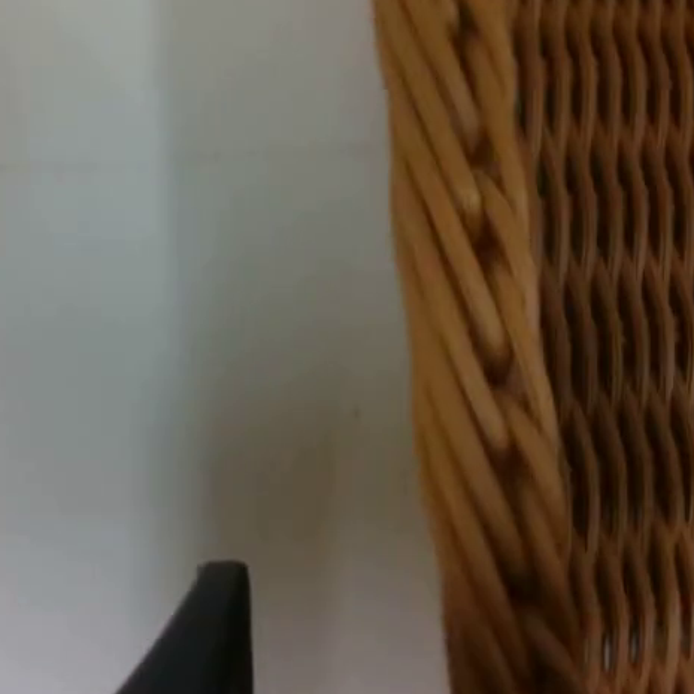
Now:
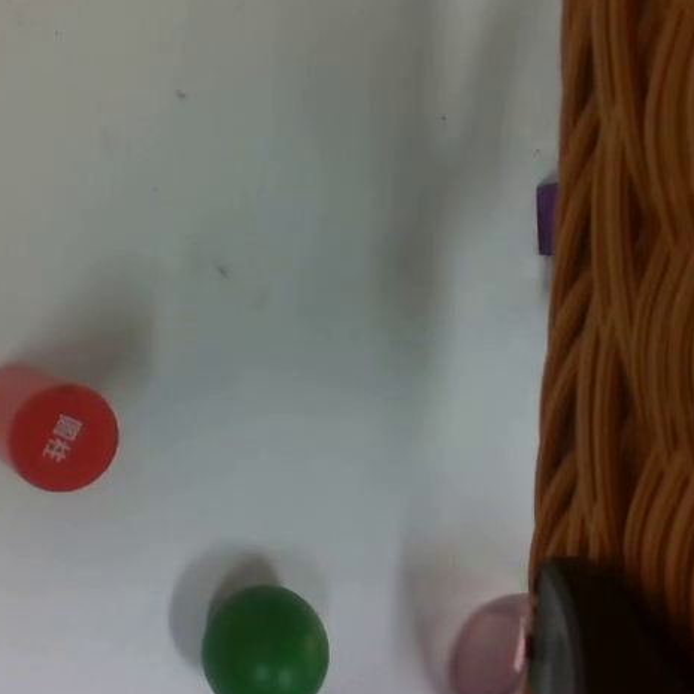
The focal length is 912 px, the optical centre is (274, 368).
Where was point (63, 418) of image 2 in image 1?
out of view
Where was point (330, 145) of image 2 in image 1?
out of view
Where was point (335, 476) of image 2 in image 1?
out of view
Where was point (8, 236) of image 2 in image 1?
out of view
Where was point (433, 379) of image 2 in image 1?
out of view
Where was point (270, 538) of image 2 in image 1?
out of view
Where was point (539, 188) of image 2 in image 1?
out of view
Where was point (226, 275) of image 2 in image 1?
out of view
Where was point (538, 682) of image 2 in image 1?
on the gripper
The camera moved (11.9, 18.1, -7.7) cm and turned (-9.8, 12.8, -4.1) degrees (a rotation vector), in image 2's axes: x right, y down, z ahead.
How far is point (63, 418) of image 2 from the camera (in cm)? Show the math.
In image 1: out of view, so can't triangulate
Estimated depth ≈ 24.0 cm
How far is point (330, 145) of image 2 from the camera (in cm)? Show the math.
In image 1: out of view, so can't triangulate
Estimated depth ≈ 33.9 cm
